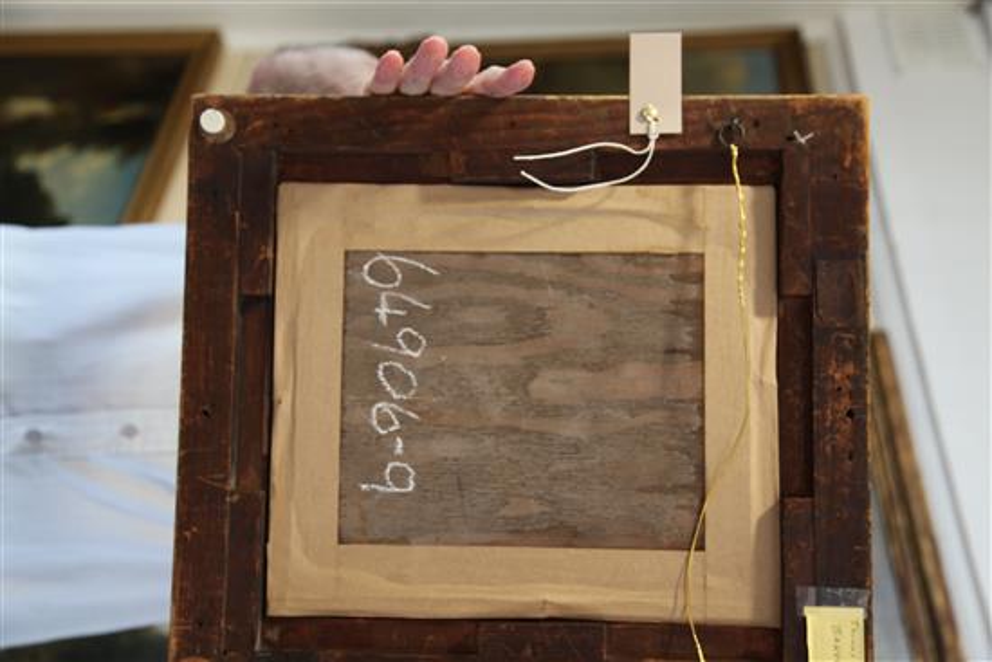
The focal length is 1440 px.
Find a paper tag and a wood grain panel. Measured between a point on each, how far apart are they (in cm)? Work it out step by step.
Paper tag: at (655, 80), depth ≈ 74.3 cm
Wood grain panel: at (523, 401), depth ≈ 74.0 cm
Gap in the image plane ≈ 17.9 cm
Depth gap = 74.3 − 74.0 = 0.3 cm
Distance = √(gap in the image plane² + depth gap²) = √(17.9² + 0.3²) = 17.9 cm
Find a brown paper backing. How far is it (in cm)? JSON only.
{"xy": [520, 567], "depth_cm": 73.1}
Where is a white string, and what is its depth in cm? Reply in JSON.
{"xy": [588, 148], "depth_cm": 74.2}
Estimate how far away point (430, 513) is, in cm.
73.6
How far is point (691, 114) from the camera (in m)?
0.743
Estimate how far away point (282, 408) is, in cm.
74.3
